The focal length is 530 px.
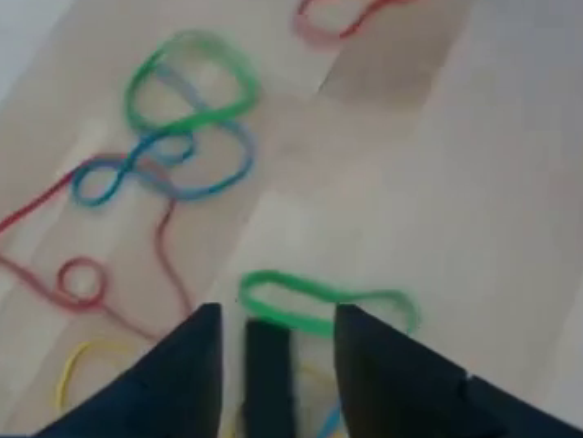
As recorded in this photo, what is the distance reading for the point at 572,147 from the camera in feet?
0.857

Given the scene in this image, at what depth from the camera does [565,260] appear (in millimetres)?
244

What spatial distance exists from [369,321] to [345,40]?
0.204 meters

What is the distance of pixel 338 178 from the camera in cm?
24.9

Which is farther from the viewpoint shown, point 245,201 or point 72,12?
point 72,12

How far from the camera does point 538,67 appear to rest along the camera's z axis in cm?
27.3

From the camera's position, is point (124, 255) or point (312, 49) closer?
point (124, 255)

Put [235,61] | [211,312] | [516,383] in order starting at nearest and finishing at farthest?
[211,312], [516,383], [235,61]

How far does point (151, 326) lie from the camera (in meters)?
0.221

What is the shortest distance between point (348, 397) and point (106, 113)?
20.3 centimetres

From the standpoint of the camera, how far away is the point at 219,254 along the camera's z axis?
0.766 feet

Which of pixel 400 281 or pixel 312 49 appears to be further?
pixel 312 49

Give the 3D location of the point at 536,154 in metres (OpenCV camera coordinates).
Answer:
(0.109, -0.029, 0.259)

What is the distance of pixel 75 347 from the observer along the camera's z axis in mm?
216

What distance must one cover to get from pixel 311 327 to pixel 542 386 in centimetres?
9.5

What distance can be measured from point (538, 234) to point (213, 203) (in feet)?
0.469

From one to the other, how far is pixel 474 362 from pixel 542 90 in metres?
0.133

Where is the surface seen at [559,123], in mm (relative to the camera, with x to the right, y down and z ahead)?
(122, -44, 265)

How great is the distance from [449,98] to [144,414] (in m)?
0.238

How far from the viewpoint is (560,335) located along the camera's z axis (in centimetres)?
23.4

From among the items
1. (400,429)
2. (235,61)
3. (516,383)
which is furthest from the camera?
(235,61)

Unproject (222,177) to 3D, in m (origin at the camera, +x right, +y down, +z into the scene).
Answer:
(-0.033, -0.019, 0.245)

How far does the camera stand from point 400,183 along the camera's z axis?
0.250 meters
